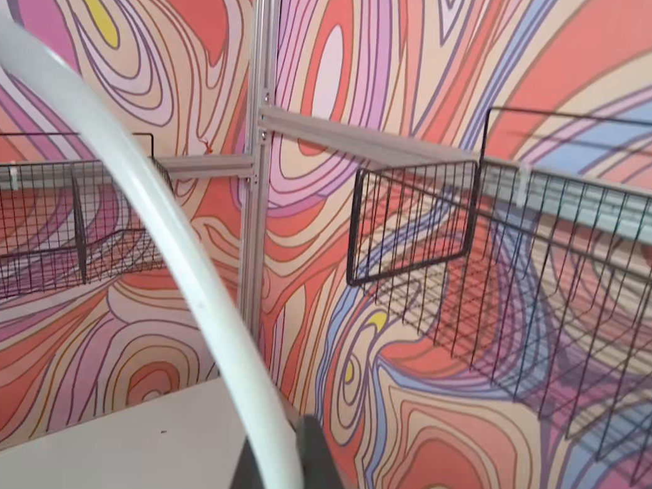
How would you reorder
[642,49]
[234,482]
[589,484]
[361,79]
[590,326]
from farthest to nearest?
[361,79] → [589,484] → [590,326] → [642,49] → [234,482]

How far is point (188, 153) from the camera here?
672 millimetres

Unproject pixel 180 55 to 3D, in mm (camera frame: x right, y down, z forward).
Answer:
(-231, -277, 612)

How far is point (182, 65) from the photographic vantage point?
61.9 cm

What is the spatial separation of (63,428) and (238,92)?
608 millimetres

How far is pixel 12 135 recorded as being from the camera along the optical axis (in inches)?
19.08

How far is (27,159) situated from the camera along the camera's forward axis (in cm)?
52.9

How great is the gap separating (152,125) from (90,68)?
0.370ft

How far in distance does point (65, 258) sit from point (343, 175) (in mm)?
437

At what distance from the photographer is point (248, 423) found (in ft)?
0.261

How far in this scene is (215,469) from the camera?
61.7cm

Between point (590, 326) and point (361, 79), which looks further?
point (361, 79)

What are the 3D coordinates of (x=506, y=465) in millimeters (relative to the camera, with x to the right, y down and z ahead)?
(184, 212, 485)

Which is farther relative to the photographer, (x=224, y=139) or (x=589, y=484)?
(x=224, y=139)

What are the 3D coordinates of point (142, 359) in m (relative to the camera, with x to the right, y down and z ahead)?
(-0.335, 0.190, 0.743)

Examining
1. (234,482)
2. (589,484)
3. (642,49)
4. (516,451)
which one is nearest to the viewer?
(234,482)

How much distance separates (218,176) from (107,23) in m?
0.279

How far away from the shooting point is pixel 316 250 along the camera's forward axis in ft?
2.240

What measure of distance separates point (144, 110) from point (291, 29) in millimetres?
263

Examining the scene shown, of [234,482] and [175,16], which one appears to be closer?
[234,482]

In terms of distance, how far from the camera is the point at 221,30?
0.639m

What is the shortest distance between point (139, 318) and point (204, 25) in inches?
18.59

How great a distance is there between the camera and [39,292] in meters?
0.599
